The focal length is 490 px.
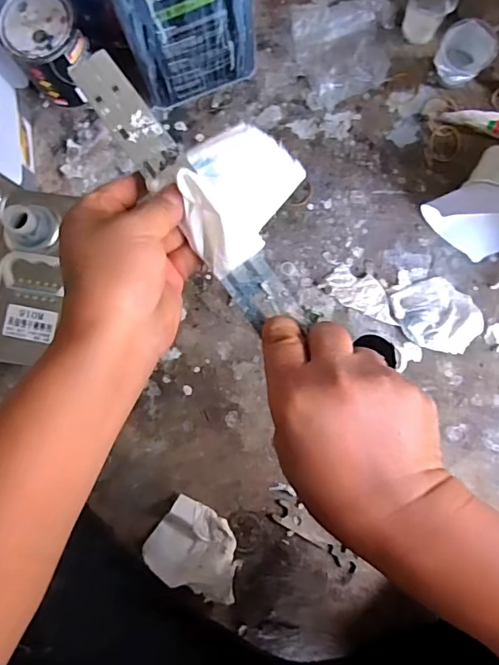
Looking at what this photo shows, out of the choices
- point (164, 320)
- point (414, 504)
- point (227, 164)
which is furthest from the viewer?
point (227, 164)

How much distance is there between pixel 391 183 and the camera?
0.73 meters

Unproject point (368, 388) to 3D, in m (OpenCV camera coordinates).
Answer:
(0.062, 0.029, 0.268)

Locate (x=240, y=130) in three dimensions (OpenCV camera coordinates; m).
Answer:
(-0.007, -0.149, 0.355)

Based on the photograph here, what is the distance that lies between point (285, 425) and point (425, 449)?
0.252 feet

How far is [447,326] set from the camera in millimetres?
676

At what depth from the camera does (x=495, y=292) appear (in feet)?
2.33

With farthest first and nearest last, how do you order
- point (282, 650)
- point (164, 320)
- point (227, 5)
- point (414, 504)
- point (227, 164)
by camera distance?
point (282, 650), point (227, 5), point (227, 164), point (164, 320), point (414, 504)

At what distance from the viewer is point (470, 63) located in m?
0.71

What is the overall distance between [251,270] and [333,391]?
10.6 centimetres

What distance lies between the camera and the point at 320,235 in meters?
0.72

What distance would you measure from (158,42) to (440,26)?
1.391 feet

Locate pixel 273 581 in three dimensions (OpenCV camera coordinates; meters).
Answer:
(0.030, 0.332, 0.693)

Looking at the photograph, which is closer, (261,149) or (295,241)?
(261,149)

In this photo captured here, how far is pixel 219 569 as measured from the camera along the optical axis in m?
0.66

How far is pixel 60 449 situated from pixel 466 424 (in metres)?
0.59

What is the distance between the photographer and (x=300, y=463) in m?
0.27

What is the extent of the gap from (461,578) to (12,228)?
43.9 cm

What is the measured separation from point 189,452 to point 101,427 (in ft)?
1.46

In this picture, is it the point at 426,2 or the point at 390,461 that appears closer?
the point at 390,461

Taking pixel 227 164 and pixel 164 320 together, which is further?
pixel 227 164

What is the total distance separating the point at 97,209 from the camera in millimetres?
305

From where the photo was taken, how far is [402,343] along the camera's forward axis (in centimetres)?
71.1
